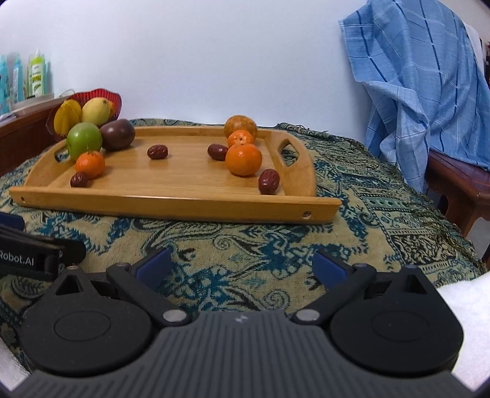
Is the width of the tangerine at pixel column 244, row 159 smaller than 3 cm? Write 1 for yes and 0 for no.
=> 0
Which way does the red bowl at pixel column 82, row 98 need to move, left or right, to be horizontally centred in the photo?
=> Right.
Which way does the red bowl at pixel column 82, row 98 have to go in the picture to reach the tangerine? Up or down?
=> Down.
